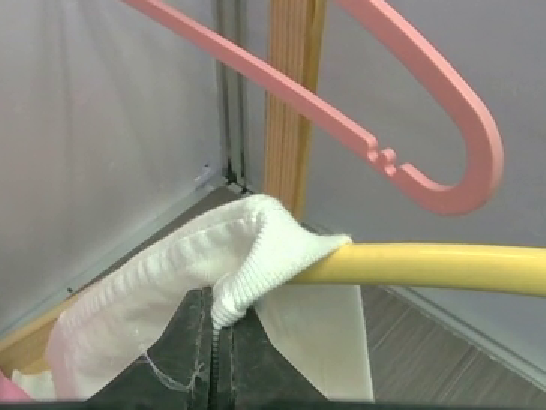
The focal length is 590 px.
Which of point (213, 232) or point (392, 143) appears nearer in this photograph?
point (213, 232)

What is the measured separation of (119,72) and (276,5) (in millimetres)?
268

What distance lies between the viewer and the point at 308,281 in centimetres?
12.8

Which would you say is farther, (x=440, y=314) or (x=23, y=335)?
(x=440, y=314)

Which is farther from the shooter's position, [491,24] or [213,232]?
[491,24]

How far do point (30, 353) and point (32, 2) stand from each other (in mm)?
371

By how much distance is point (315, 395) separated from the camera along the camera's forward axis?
0.082 meters

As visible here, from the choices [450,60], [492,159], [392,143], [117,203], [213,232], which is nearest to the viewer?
[213,232]

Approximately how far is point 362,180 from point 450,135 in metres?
0.151

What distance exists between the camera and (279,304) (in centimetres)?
13.6

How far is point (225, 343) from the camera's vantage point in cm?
10.5

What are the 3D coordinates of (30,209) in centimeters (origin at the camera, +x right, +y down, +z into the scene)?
(-27.5, 0.5, 64.6)

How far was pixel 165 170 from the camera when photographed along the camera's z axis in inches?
31.61

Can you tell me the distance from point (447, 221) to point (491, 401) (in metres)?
0.202

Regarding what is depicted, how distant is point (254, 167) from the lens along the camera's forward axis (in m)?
0.891

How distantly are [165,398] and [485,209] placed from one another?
0.622 m

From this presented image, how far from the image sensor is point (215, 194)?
0.874 metres

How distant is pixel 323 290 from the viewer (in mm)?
137

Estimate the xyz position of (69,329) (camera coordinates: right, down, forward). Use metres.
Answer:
(-0.060, 0.037, 0.168)

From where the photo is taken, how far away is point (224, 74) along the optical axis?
786 mm

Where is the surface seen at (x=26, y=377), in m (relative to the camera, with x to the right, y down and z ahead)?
(-0.273, 0.191, 0.620)

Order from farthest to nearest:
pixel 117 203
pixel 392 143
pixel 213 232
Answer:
1. pixel 117 203
2. pixel 392 143
3. pixel 213 232

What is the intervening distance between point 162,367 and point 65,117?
1.926ft
